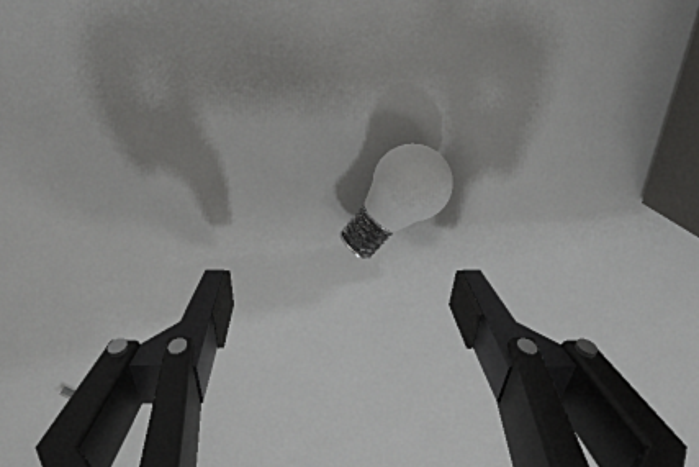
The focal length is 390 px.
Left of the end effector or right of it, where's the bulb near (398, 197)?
Right.
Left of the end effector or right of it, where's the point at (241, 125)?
Left.
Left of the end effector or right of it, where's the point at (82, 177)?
Left.
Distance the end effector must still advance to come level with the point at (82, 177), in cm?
About 2.5 cm.
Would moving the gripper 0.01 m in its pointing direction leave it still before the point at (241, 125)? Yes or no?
Yes.
